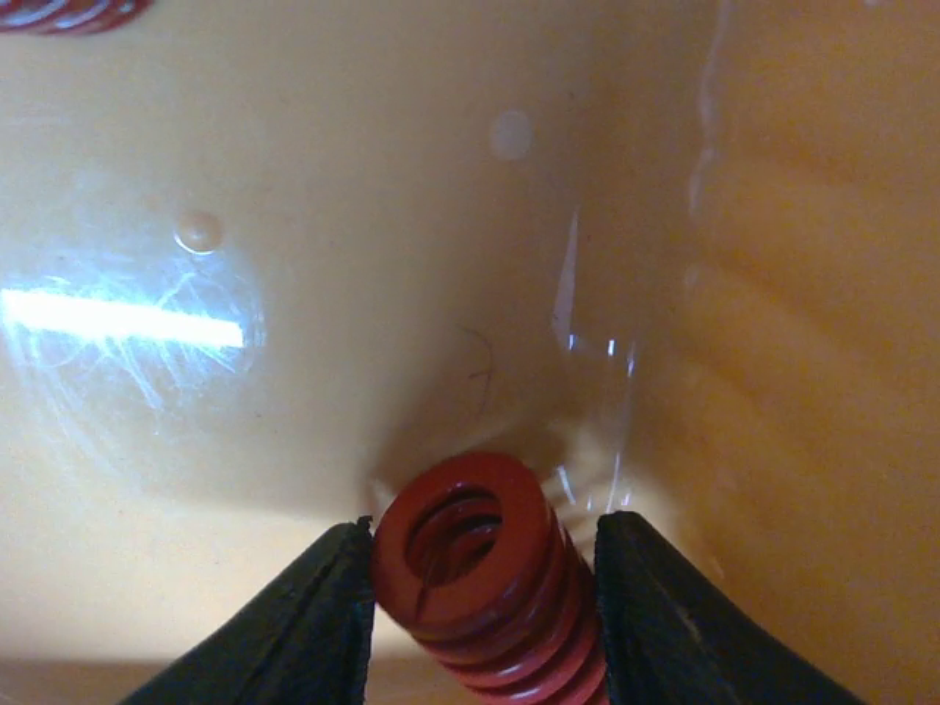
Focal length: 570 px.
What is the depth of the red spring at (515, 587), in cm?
8.5
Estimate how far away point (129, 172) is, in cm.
7.2
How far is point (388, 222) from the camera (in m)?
0.078
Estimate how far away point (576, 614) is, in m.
0.087
